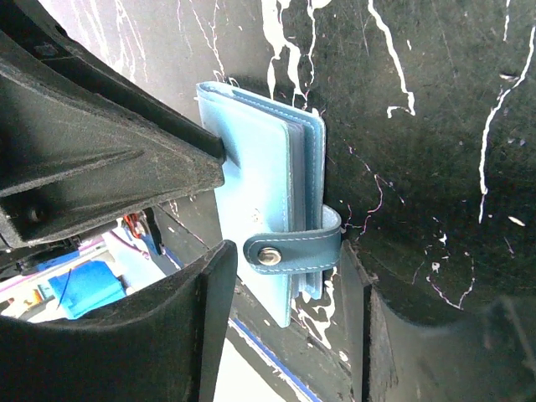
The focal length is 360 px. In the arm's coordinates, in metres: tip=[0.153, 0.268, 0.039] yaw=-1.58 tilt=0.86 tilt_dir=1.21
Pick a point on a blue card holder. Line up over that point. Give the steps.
Blue card holder: at (279, 222)
Where the gripper would land: (286, 247)
Gap right in the picture ~ -0.010 m
Gap up in the picture ~ 0.004 m
Picture right, in the arm's axes = (cos(yaw), sin(yaw)) = (cos(-1.58), sin(-1.58)) = (-0.009, -1.000)
Picture up, in the arm's axes = (-sin(yaw), cos(yaw)) = (1.000, -0.009)
Move = gap right * picture right + gap up * picture up = -0.010 * (-0.009, -1.000) + 0.004 * (1.000, -0.009) = (0.004, 0.010) m
Goal = tip + move = (0.153, 0.268) + (0.004, 0.010) = (0.157, 0.278) m
Length of the move = sqrt(0.004**2 + 0.010**2) = 0.011 m
Lined up already (within 0.02 m)? 0.011 < 0.02, so yes
